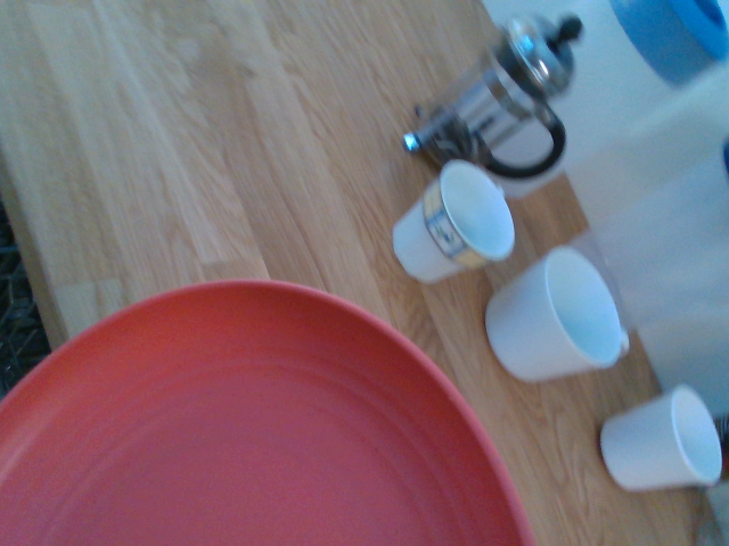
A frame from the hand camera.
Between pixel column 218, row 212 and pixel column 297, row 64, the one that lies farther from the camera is pixel column 297, row 64.
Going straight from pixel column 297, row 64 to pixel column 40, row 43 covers 22 centimetres.
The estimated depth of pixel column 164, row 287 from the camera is 43 centimetres.
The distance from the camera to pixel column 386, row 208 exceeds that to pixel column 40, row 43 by 15 centimetres.
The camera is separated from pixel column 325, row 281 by 51 centimetres.
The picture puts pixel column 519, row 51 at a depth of 56 centimetres.
